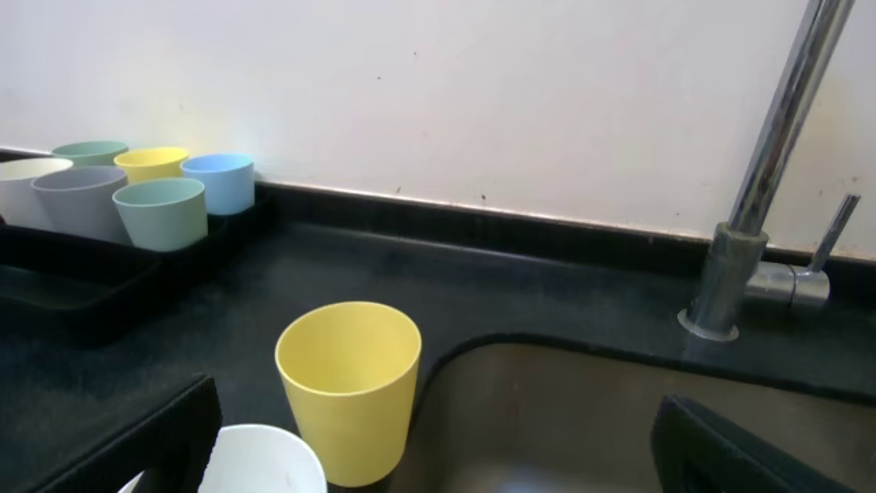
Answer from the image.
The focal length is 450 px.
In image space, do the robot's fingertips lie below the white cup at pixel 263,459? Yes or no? No.
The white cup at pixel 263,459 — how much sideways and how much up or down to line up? 0.092 m left, 0.130 m down.
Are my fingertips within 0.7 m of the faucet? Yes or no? Yes.
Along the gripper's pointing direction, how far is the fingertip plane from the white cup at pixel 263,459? Around 0.082 m.
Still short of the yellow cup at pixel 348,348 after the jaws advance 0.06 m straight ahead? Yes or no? Yes.
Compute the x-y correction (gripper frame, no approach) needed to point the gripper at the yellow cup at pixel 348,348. 0.056 m left, 0.104 m down.
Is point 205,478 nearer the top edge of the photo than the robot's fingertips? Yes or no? No.
